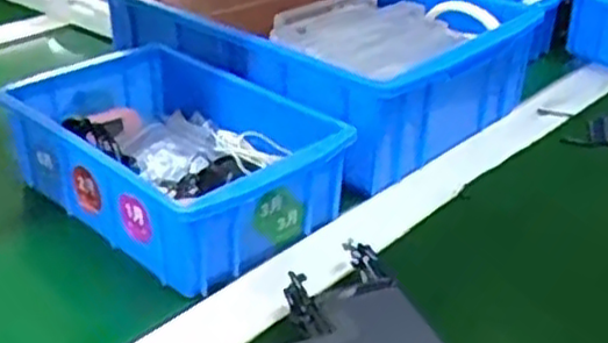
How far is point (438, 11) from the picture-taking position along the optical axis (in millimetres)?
632

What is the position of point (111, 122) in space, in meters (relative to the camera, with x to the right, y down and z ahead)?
(-0.134, -0.034, 0.564)

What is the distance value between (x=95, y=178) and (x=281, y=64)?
145 mm

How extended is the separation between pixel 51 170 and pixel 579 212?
35.6 cm

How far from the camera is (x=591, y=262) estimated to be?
556 millimetres

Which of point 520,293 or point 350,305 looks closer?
point 350,305

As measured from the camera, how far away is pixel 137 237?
0.450 m

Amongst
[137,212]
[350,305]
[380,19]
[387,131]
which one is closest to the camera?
[350,305]

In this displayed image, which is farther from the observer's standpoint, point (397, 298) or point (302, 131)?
point (302, 131)

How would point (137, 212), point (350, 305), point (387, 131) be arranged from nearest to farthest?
point (350, 305), point (137, 212), point (387, 131)

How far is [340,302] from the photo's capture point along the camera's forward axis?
0.392 metres

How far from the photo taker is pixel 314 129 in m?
0.511

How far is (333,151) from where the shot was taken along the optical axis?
46.6cm

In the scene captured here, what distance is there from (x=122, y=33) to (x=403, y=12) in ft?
0.726

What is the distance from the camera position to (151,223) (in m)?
0.436

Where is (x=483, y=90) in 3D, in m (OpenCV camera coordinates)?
(0.130, -0.059, 0.592)

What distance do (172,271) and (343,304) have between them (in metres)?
0.100

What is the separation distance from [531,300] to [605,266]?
0.054m

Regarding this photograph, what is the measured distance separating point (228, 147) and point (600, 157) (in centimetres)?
27.0

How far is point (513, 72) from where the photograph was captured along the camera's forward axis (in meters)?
0.612

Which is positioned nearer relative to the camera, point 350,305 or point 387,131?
point 350,305

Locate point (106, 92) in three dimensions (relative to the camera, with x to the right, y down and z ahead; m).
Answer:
(-0.138, -0.055, 0.567)

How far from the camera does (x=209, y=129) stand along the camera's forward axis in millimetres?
560
